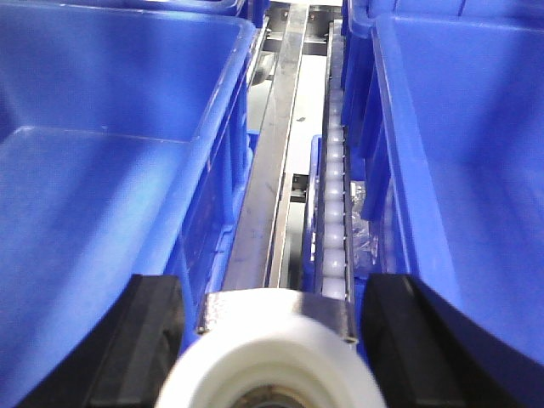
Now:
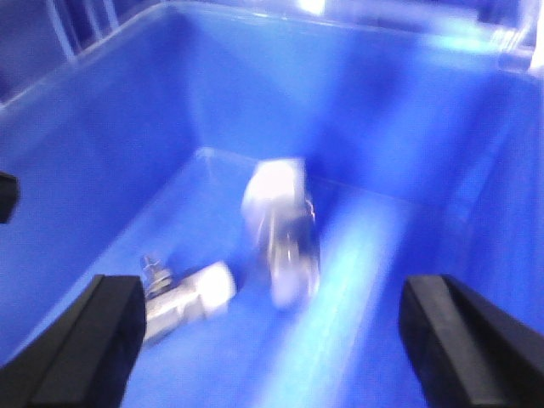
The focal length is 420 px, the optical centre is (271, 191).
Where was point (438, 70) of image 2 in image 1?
[177, 29]
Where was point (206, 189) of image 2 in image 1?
[27, 156]
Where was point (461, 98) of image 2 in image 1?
[199, 47]
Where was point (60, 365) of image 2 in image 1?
on the gripper
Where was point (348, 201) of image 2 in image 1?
[151, 145]
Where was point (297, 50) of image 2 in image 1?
[75, 26]
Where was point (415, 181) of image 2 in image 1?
[194, 119]
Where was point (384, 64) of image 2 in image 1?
[141, 29]
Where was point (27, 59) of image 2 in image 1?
out of view
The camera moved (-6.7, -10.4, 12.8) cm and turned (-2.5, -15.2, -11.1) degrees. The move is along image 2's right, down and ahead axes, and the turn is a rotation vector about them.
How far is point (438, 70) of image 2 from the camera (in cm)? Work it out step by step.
Match in image 1: (177, 29)
Lens distortion: small
Without the rotation = (177, 29) rotated by (2.5, 15.2, 11.1) degrees = (323, 6)
Disparity in x = 323 − 438 = -115 px
Pixels from centre = 323 − 271 = 52 px
Depth = (focal length × move right − pixels from centre × move ahead) ÷ disparity = (420 × (-6.7) − 52 × 12.8) ÷ (-115) = (-2814 − 665.6) ÷ (-115) = -3479.6 ÷ (-115) = 30.3 cm
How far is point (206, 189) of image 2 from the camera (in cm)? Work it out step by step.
Match in image 1: (27, 156)
Lens distortion: small
Without the rotation = (27, 156) rotated by (2.5, 15.2, 11.1) degrees = (169, 110)
Disparity in y = 110 − 189 = -79 px
Pixels from centre = 110 − 191 = -81 px
Depth = (focal length × move down − pixels from centre × move ahead) ÷ disparity = (420 × (-10.4) − (-81) × 12.8) ÷ (-79) = (-4368 − (-1036.8)) ÷ (-79) = -3331.2 ÷ (-79) = 42.2 cm
